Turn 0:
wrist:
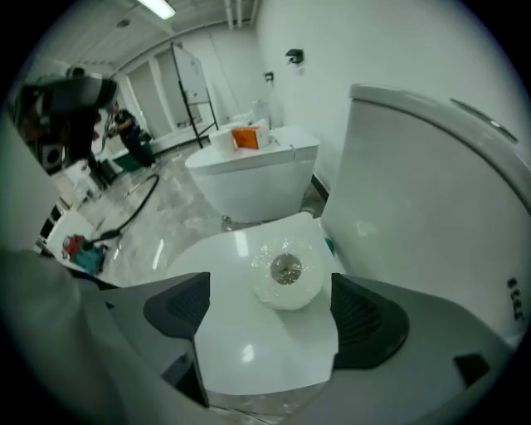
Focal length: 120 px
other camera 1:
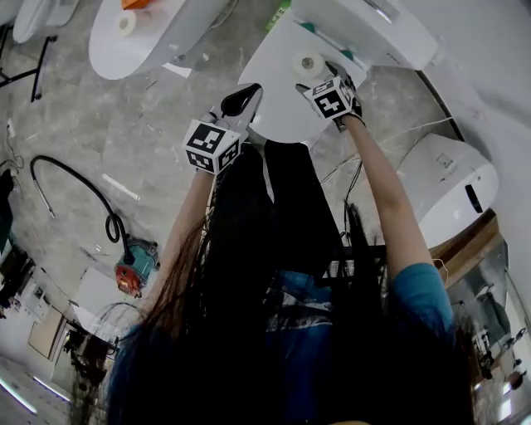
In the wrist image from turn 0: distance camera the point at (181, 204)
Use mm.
about 1100 mm

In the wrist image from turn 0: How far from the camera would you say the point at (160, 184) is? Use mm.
about 1455 mm

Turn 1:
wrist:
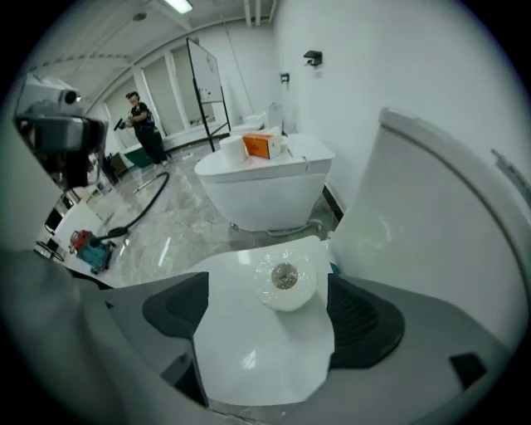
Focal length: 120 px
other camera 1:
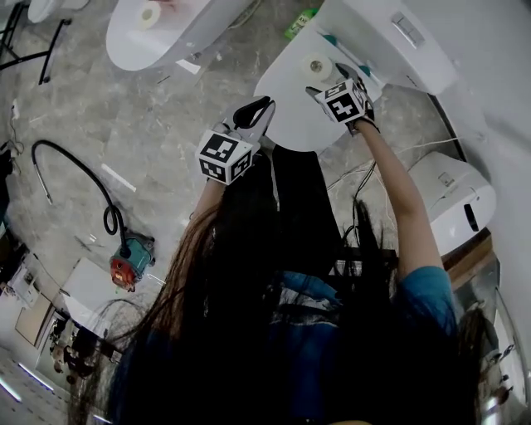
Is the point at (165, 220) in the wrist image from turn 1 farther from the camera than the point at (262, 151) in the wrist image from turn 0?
yes

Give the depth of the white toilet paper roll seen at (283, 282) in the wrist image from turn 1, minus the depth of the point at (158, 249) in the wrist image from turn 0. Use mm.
-612 mm

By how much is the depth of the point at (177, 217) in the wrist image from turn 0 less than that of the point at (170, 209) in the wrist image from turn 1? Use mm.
159 mm

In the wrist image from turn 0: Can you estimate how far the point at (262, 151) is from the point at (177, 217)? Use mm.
about 961 mm

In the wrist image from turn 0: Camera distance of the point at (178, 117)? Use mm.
about 2318 mm

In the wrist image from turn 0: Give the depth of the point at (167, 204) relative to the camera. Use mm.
about 1126 mm

